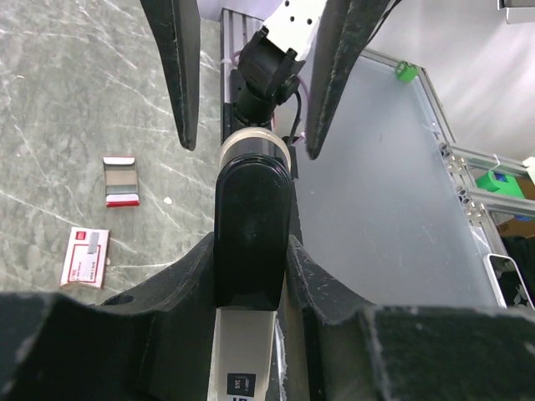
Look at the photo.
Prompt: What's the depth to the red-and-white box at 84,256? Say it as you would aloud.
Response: Thirty-five centimetres

